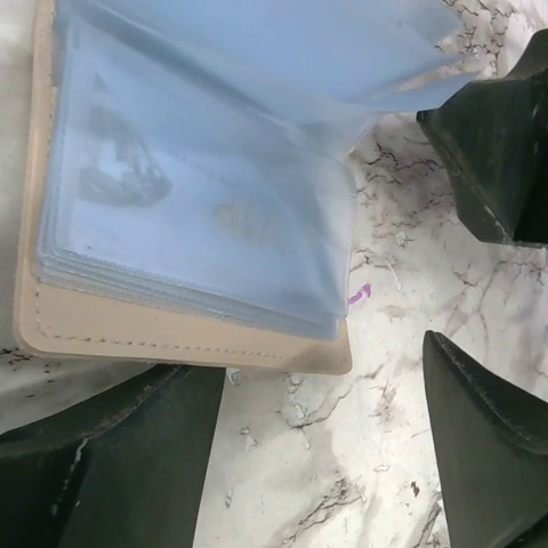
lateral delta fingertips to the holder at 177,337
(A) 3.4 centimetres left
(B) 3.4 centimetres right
A
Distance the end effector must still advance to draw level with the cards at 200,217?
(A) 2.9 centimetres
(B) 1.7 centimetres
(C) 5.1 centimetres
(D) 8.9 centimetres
B
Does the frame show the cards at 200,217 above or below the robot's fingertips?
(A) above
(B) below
A
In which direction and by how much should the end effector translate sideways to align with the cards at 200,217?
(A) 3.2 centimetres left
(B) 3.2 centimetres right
A
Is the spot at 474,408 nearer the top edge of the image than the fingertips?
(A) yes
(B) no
B
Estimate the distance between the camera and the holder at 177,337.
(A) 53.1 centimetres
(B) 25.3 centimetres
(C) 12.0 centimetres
C
